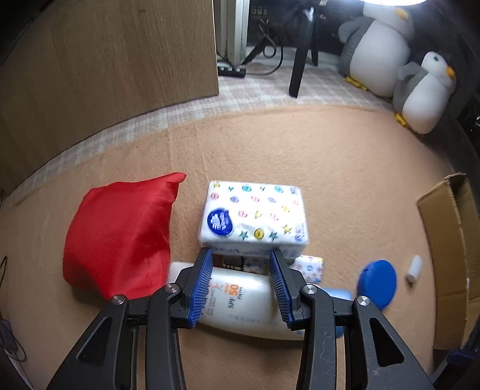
Q1. Using pixel coordinates with the origin at the top-left corner, does the red pouch located at (117, 241) have a smaller x value than the blue lid located at (377, 280)?
a: no b: yes
A1. b: yes

Q2. Suppose the image is cut in two down the middle and only the right piece is saved. Is the red pouch located at (117, 241) in the saved piece?
a: yes b: no
A2. b: no

Q3. Turn the image upside down: which of the tissue pack located at (247, 218) or the blue lid located at (377, 280) would now appear lower?
a: the tissue pack b: the blue lid
A3. a: the tissue pack

Q4. Would it be wrong to say the blue lid located at (377, 280) is in the right half of the picture?
a: no b: yes
A4. a: no

